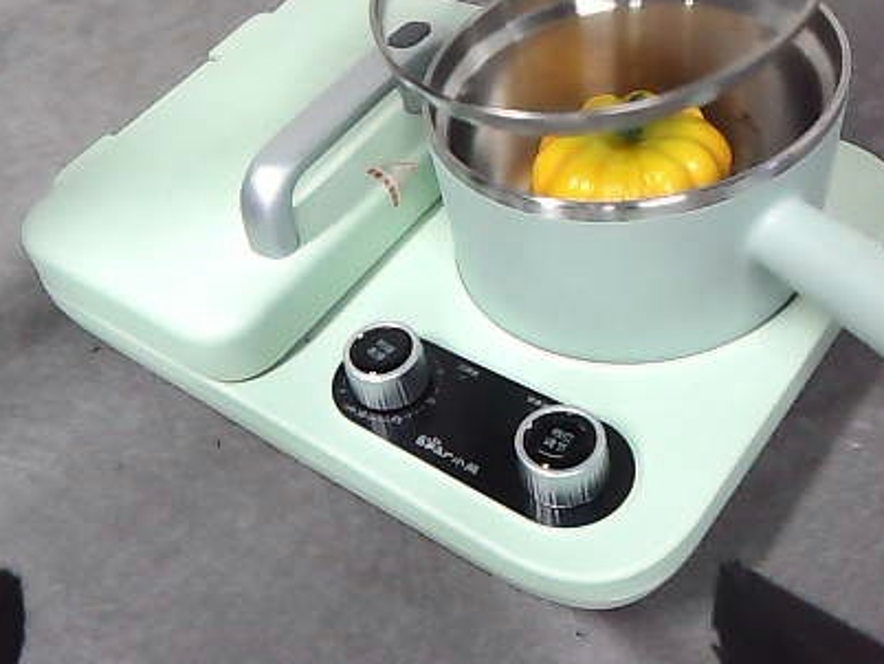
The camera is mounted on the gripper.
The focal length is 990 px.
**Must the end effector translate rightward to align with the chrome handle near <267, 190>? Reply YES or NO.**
NO

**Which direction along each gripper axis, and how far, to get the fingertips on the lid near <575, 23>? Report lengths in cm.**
right by 8.9; up by 5.4; forward by 34.0

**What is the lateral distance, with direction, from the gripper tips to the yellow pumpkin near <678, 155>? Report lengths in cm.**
right by 12.3

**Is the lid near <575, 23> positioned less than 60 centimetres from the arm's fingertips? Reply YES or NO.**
YES

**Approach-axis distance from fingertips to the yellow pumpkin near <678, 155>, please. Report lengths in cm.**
29.1

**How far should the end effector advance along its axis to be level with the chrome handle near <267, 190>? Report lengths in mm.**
314

